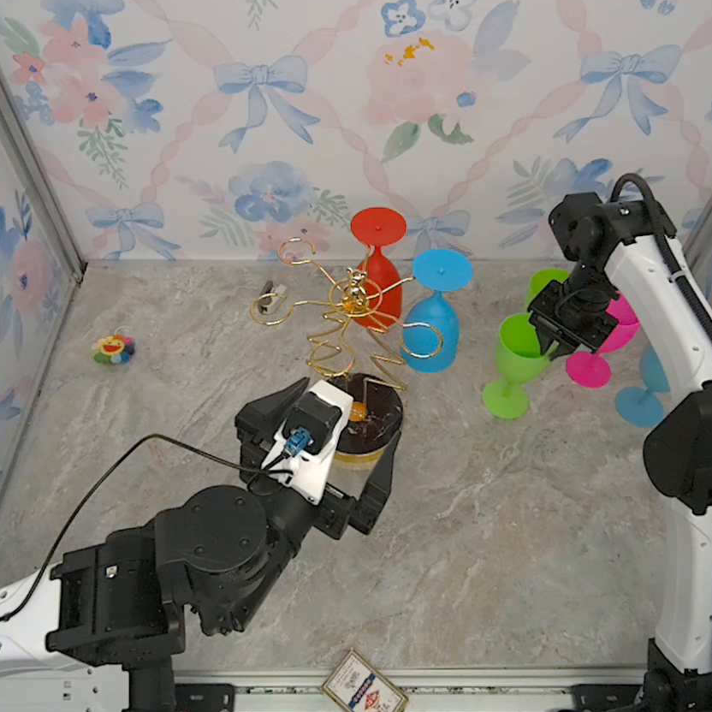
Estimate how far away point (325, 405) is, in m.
0.454
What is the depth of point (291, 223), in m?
1.197
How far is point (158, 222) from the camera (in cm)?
120.0
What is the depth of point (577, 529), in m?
0.909
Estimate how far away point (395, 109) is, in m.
1.024
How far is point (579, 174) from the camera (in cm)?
112.0
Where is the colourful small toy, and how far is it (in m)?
(113, 350), 1.089 m
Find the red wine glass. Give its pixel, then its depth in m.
(376, 228), 0.860 m
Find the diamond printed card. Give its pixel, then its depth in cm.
(354, 684), 76.5 cm
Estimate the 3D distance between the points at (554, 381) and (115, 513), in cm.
72.0
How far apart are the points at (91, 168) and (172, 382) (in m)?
0.396
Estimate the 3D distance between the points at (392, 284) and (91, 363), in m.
0.575
